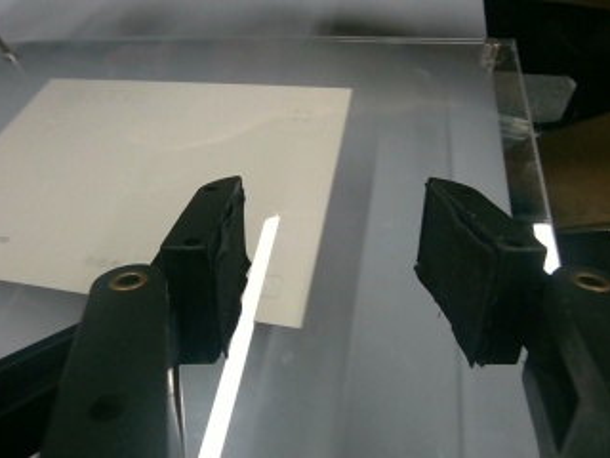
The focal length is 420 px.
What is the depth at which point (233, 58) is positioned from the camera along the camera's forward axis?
0.298m

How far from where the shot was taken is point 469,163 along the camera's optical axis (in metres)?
0.249

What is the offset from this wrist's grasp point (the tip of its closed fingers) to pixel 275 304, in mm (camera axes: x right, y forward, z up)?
(-18, 78, -38)

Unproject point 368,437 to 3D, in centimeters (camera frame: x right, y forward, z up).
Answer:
(2.4, 15.5, -7.9)

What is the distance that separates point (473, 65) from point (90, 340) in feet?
1.080

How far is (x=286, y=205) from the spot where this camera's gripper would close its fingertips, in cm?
11.3

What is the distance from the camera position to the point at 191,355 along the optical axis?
85 mm

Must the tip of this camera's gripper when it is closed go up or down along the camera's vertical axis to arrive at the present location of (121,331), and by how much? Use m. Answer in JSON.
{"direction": "down", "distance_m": 0.020}

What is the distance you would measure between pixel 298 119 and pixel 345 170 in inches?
2.02

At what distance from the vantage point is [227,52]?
30.2 cm

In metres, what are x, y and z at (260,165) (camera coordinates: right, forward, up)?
(-0.025, 0.236, 0.036)

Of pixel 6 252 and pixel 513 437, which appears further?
pixel 6 252

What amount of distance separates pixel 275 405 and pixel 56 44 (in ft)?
0.962

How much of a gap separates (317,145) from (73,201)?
0.447ft

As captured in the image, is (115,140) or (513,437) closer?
(513,437)

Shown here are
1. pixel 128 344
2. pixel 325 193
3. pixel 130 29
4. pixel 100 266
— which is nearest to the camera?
pixel 128 344

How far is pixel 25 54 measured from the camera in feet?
0.937

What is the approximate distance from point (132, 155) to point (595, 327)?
0.757ft

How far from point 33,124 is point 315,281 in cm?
19.4

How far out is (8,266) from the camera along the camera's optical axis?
18.8cm

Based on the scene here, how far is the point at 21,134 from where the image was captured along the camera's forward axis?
0.784 feet

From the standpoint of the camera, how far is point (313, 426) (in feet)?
0.513

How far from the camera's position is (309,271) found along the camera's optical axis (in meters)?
0.196

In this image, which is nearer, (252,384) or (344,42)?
(252,384)

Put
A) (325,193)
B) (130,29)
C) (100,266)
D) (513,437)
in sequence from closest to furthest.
(513,437)
(100,266)
(325,193)
(130,29)

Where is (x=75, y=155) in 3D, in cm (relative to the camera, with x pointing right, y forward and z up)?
(-12.9, 23.2, 4.1)

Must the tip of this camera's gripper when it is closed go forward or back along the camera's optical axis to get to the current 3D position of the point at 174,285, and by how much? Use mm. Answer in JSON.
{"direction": "back", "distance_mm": 28}
